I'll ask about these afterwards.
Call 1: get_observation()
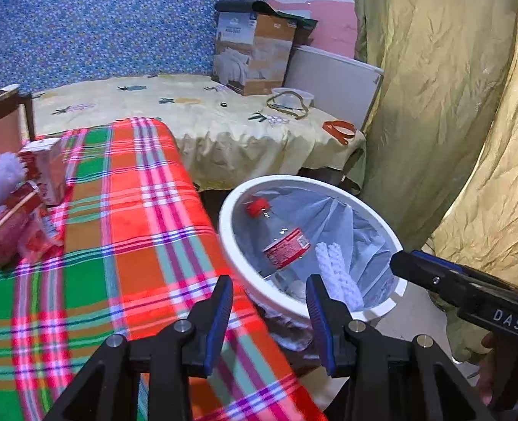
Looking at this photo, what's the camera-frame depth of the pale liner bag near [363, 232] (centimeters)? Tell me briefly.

It's about 34.4cm away.

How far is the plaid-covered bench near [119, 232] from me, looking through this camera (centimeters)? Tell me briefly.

I'd say 20.2cm.

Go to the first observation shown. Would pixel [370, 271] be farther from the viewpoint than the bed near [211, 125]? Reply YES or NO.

NO.

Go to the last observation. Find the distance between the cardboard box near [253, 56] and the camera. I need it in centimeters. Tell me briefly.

The depth is 106.8cm.

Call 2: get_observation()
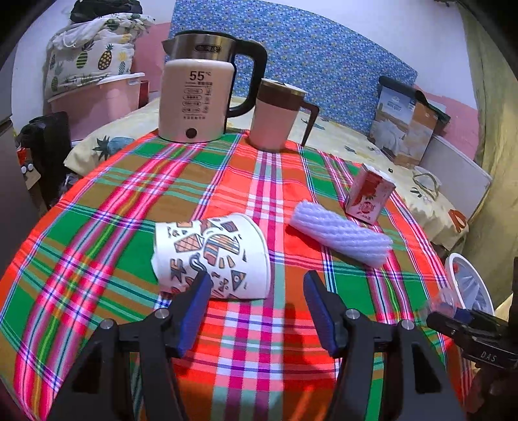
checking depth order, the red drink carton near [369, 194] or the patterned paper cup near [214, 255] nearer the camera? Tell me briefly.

Pretty sure it's the patterned paper cup.

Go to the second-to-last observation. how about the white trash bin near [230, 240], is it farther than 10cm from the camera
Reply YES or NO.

YES.

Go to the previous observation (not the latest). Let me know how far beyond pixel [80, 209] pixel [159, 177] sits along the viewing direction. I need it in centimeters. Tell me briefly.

Close to 7.8cm.

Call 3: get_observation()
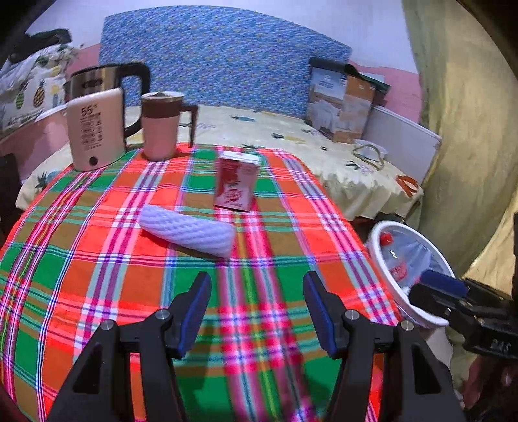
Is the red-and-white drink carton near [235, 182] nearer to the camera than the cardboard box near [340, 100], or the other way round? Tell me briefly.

It looks like the red-and-white drink carton is nearer.

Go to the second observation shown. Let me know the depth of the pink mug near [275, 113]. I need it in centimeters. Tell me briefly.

I'd say 31.6cm.

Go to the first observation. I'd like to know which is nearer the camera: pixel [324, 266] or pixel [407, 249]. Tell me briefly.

Pretty sure it's pixel [324, 266].

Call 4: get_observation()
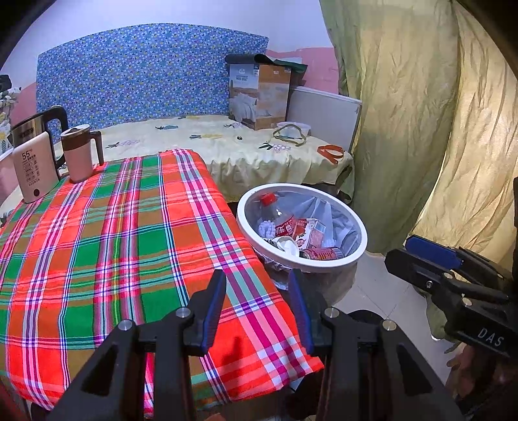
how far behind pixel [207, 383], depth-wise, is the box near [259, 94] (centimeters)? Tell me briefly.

Estimated 101.7cm.

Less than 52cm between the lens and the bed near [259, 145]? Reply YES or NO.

NO.

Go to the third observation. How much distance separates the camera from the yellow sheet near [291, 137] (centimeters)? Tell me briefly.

Close to 98.8cm.

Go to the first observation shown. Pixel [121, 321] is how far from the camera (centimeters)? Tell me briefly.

It's about 13.8cm away.

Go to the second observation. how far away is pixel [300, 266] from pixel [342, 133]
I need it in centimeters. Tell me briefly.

About 128.5cm.

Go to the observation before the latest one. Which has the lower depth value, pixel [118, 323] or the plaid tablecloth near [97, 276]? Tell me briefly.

Closer: pixel [118, 323]

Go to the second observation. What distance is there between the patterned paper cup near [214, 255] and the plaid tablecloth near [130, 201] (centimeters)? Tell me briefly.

Straight line: 13.4cm.

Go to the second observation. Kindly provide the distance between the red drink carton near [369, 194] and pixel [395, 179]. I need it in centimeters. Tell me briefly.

It's about 71.3cm.

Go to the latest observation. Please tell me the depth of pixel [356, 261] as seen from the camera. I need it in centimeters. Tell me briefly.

It's 27.5cm away.

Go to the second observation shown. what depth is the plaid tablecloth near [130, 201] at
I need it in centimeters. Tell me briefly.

The plaid tablecloth near [130, 201] sits about 18.6cm away.

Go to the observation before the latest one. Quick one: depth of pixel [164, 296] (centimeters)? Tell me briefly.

Approximately 16.1cm.

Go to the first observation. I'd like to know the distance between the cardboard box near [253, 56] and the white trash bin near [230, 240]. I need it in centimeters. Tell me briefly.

roughly 119.7cm

